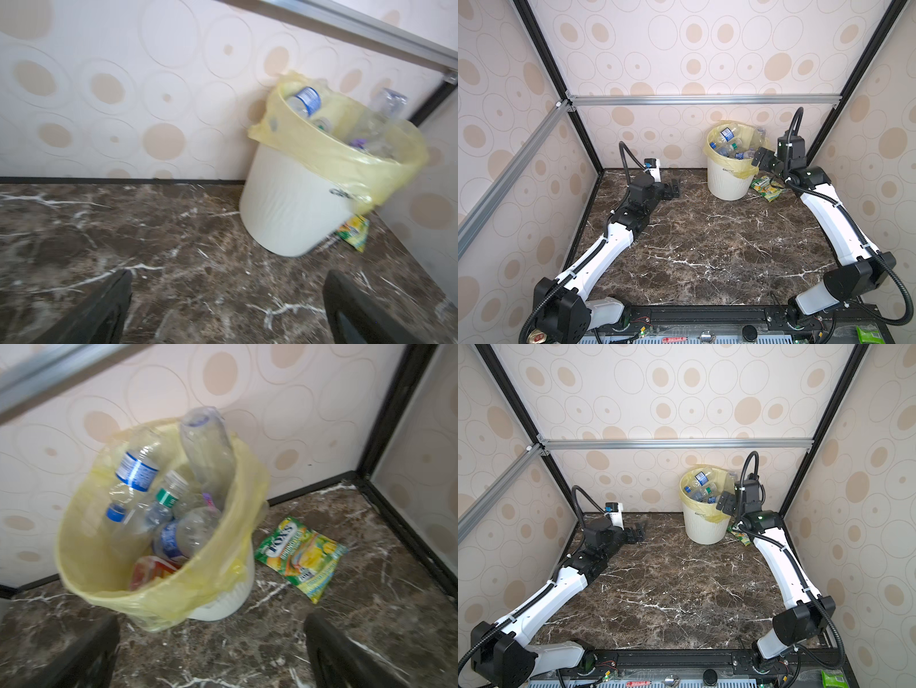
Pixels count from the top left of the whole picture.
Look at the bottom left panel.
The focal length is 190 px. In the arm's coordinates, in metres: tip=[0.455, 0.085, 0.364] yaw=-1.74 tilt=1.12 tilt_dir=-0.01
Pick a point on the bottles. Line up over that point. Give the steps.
Bottles: at (136, 472)
Going straight down, the gripper lands at: (267, 653)
Error right in the image ≈ -0.139 m
Error up in the image ≈ 0.212 m
Image right, in the arm's axes = (cos(yaw), sin(yaw)) = (cos(-1.74), sin(-1.74)) = (-0.168, -0.986)
Image up, in the arm's axes = (-sin(yaw), cos(yaw)) = (0.986, -0.168)
Move = error right · image right + error up · image up = -0.139 · (-0.168, -0.986) + 0.212 · (0.986, -0.168) = (0.232, 0.101) m
Target = tip + move = (0.455, 0.085) + (0.232, 0.101) = (0.687, 0.186) m
Length of the move = √(0.232² + 0.101²) = 0.253 m
Lined up before moving (within 0.02 m)? 0.253 ≥ 0.02, so no
